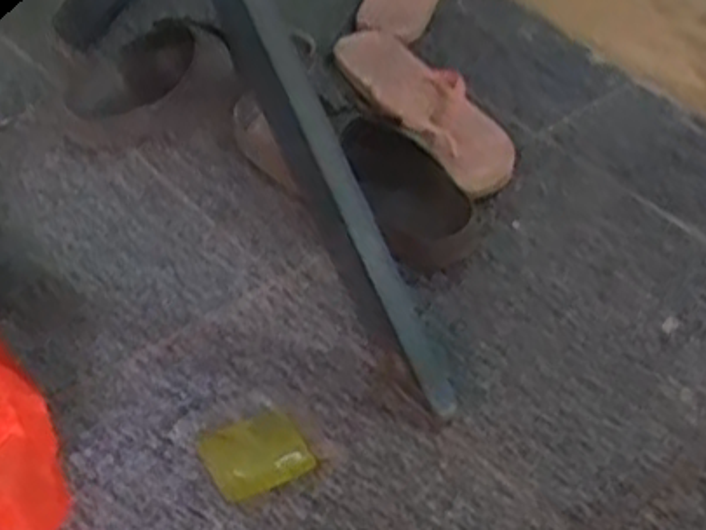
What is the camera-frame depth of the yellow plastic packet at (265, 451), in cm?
65.5
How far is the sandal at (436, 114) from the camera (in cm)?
93.4
